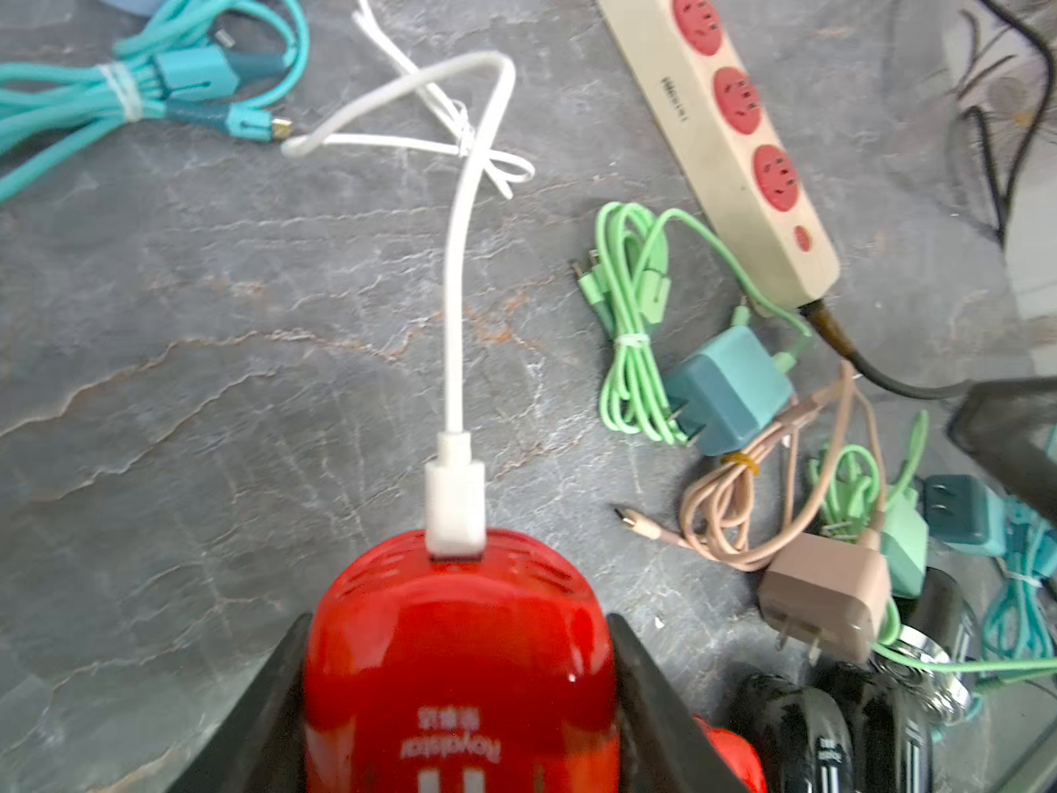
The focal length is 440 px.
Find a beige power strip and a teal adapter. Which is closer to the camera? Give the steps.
Beige power strip: pixel (672, 39), depth ≈ 23.1 cm
Teal adapter: pixel (729, 389), depth ≈ 18.7 cm
Compare the depths: 18.7 < 23.1
Closer: teal adapter
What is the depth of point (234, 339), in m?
0.14
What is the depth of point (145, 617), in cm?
12.2
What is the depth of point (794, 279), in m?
0.24
